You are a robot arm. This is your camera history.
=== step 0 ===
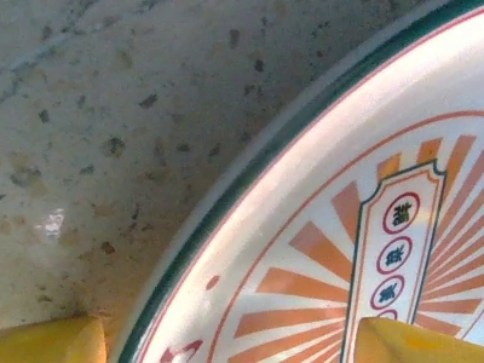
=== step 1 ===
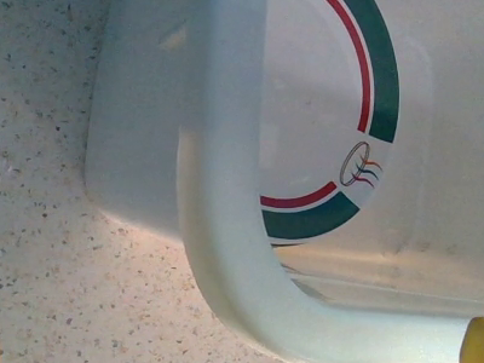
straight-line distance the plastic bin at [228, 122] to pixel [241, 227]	0.8 inches
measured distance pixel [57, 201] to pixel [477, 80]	12.9 inches
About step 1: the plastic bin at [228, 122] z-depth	3.5 inches
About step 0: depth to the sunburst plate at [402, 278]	4.9 inches
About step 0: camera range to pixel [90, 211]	3.1 inches
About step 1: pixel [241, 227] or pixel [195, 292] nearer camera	pixel [241, 227]
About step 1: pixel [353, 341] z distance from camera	4.3 inches
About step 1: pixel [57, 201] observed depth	9.5 inches
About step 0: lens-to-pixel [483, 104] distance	4.1 inches
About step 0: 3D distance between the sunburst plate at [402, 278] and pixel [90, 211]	3.3 inches
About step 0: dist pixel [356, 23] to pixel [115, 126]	1.9 inches
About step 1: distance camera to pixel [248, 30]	3.6 inches
